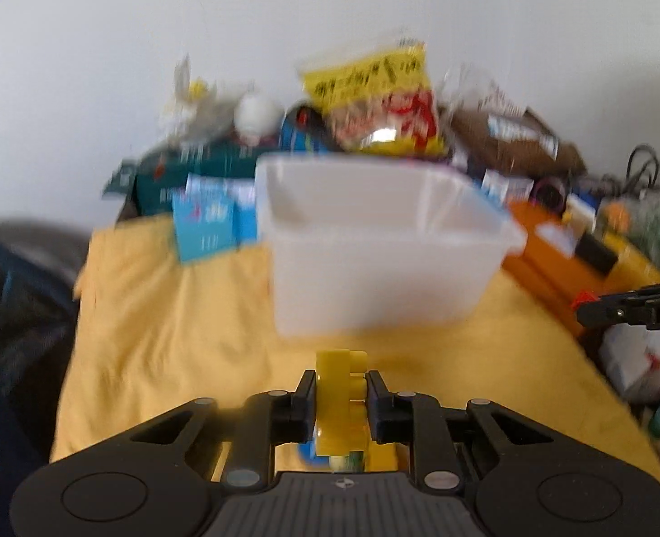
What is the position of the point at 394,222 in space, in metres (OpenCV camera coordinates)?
(0.092, -0.067, 0.479)

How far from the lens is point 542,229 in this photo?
1.503 feet

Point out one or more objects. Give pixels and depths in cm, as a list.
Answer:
- yellow snack bag (377,102): 59.8 cm
- yellow toy brick (339,387): 13.3 cm
- brown box (513,135): 56.7 cm
- white plastic bin (377,252): 29.3 cm
- yellow cloth (170,343): 31.7 cm

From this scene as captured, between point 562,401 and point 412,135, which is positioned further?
point 412,135

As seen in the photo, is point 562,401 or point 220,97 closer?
point 562,401

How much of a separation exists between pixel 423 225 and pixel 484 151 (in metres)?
0.201

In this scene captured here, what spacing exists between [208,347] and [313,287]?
0.122m

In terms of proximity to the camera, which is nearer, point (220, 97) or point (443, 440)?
point (443, 440)

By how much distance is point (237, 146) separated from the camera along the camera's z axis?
58.5cm

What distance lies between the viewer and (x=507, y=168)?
1.701ft

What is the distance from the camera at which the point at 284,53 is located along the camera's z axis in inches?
23.74

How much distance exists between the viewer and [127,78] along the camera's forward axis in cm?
52.7

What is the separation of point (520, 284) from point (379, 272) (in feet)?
1.075

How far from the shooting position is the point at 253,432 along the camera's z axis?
7.5 centimetres

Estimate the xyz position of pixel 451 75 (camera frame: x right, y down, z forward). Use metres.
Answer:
(0.259, -0.428, 0.614)

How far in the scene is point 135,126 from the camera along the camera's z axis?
1.968 feet

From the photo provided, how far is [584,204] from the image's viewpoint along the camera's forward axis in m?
0.479

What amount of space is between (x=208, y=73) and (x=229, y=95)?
0.421ft
